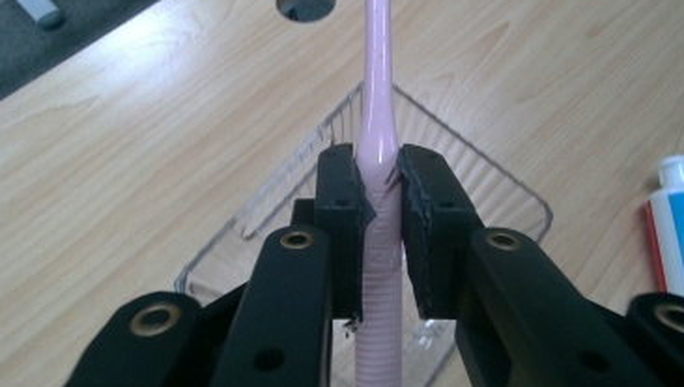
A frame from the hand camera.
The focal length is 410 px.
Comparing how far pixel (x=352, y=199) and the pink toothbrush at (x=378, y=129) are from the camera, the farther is the pink toothbrush at (x=378, y=129).
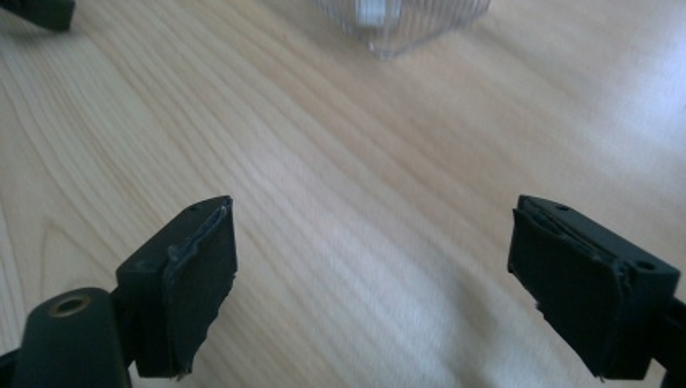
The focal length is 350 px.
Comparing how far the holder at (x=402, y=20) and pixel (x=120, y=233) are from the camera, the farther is the holder at (x=402, y=20).
